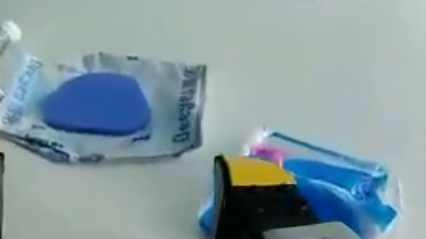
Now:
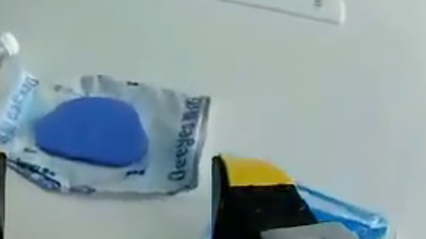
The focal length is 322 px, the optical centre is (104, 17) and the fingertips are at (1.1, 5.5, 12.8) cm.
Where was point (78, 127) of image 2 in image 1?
[83, 102]
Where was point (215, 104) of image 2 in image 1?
[211, 71]
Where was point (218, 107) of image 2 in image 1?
[214, 73]
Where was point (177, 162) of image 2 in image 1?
[180, 125]
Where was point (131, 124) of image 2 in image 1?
[134, 95]
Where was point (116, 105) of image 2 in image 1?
[118, 79]
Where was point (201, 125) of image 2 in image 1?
[200, 90]
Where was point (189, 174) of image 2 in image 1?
[192, 135]
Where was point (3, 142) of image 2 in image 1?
[11, 122]
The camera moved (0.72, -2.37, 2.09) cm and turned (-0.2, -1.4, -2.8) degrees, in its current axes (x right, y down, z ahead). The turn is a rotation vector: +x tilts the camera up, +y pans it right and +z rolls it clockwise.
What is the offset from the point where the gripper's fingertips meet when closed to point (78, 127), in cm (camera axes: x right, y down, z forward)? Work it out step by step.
Same point in image 1: (83, 102)
Lens distortion: too large to triangulate
Depth ≈ 29.7 cm
Right of the camera ≈ -2.5 cm
Down from the camera ≈ 10.6 cm
Offset = (right, down, depth) - fingertips = (-2.5, 10.6, 29.7) - (1.1, 5.5, 12.8) = (-3.6, 5.1, 16.9) cm
Between the fingers? no
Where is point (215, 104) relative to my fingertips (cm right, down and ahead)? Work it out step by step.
Same point in image 1: (211, 71)
Lens distortion: too large to triangulate
Depth ≈ 29.5 cm
Right of the camera ≈ 10.9 cm
Down from the camera ≈ 8.6 cm
Offset = (right, down, depth) - fingertips = (10.9, 8.6, 29.5) - (1.1, 5.5, 12.8) = (9.8, 3.1, 16.7) cm
Between the fingers? no
